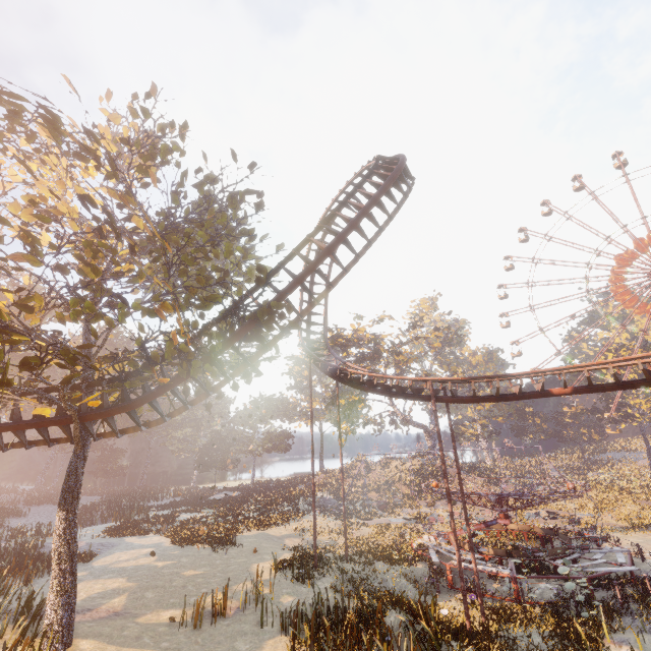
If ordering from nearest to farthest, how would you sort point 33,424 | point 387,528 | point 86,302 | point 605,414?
point 86,302
point 33,424
point 387,528
point 605,414

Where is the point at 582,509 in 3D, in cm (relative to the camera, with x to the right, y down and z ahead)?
(2594, 1854, 3288)

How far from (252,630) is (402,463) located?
146 feet

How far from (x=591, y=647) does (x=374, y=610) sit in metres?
7.74

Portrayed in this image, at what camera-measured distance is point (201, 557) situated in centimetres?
2014

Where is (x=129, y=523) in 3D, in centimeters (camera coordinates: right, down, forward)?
(-1803, 1822, 2997)

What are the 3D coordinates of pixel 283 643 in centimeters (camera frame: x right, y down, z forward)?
(-143, 1076, 1102)

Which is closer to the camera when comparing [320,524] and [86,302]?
[86,302]

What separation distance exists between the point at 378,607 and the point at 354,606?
306 cm

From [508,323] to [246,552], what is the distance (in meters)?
54.5

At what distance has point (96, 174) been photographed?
19578 millimetres

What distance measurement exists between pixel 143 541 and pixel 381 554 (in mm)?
18028

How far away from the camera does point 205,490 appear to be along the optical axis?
54312mm

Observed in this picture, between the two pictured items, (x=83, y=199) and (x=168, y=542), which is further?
(x=168, y=542)

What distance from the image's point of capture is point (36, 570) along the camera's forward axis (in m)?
18.3

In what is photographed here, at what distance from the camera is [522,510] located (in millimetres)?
33594

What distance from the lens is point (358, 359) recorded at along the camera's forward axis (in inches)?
1841

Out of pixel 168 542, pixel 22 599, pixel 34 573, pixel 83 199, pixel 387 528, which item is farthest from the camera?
pixel 387 528

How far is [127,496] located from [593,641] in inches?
2119

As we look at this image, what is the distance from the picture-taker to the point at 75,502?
11.6 m

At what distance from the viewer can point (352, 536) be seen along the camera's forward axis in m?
26.4

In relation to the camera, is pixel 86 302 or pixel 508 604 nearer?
pixel 86 302

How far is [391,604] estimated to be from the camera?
1184 centimetres
